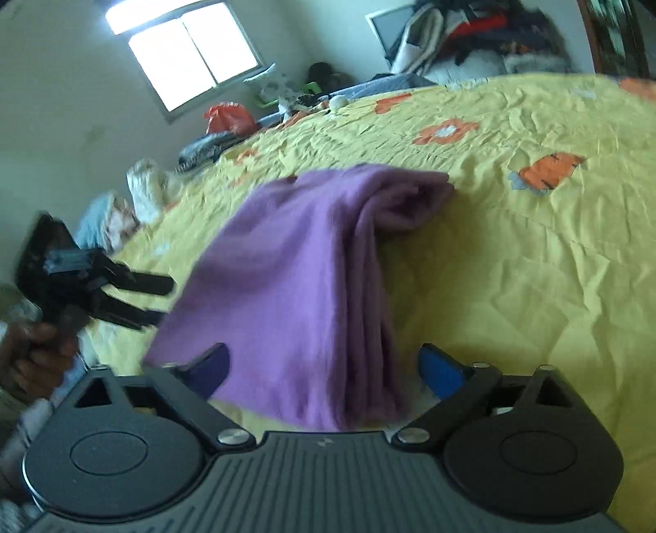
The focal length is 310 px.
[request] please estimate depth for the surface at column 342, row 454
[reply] Its depth is about 51 mm.
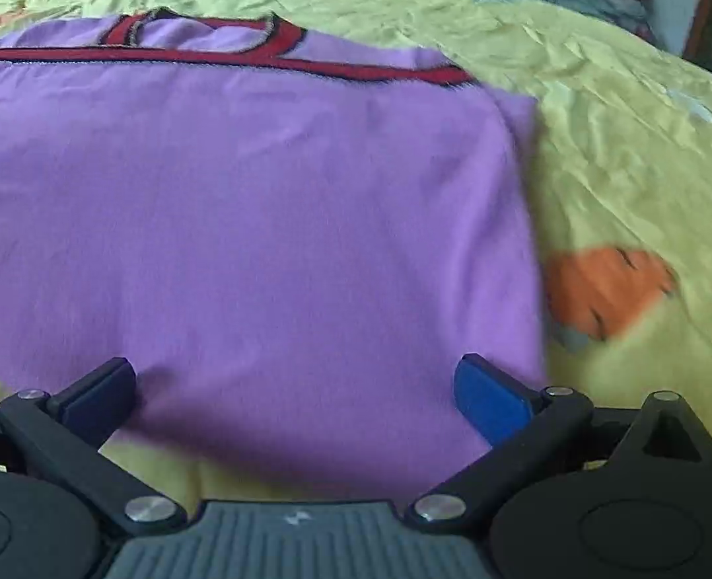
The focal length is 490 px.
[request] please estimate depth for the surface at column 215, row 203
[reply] Its depth is about 200 mm.
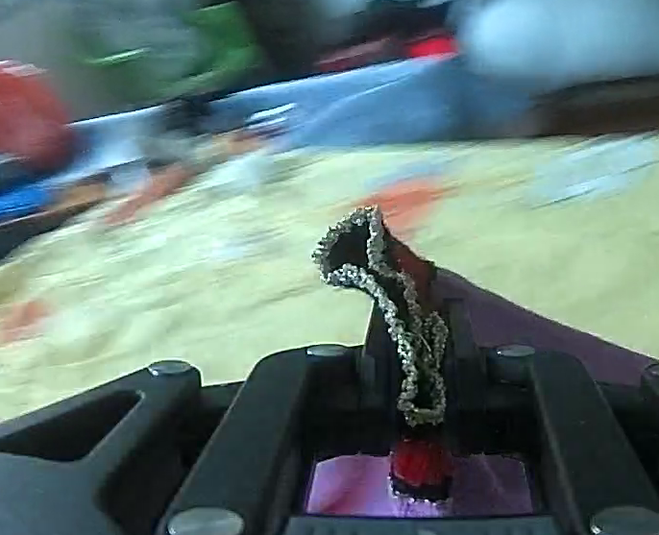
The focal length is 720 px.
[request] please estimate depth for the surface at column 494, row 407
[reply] Its depth is about 93 mm.
